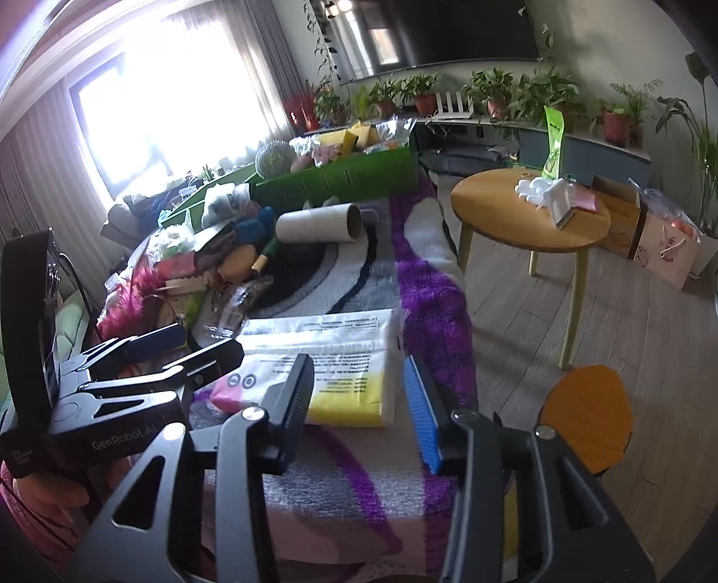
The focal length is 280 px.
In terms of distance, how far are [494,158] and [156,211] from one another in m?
2.079

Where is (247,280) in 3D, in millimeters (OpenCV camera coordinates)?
(-135, -14, 308)

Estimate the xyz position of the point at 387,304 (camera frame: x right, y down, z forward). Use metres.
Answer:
(0.020, 0.009, 0.217)

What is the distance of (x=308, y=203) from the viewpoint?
37.6 cm

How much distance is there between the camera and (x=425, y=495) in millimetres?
111

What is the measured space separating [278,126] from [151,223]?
168.0 centimetres

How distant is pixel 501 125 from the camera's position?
3.390ft

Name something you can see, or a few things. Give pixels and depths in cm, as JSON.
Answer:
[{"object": "round wooden table", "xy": [530, 215], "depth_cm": 44.5}]

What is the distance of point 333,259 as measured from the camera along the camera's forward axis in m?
0.289

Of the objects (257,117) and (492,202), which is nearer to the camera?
(492,202)

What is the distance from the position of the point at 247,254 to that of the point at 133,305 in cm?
15.7

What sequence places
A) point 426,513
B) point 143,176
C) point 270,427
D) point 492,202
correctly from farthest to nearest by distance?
point 143,176 > point 492,202 > point 426,513 > point 270,427

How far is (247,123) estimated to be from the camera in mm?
2234

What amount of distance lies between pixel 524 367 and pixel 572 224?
418 millimetres

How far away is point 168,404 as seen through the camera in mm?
81

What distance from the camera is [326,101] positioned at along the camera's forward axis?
6.075 ft

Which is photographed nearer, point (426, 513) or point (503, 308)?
point (426, 513)

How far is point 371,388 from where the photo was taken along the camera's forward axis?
0.147 m
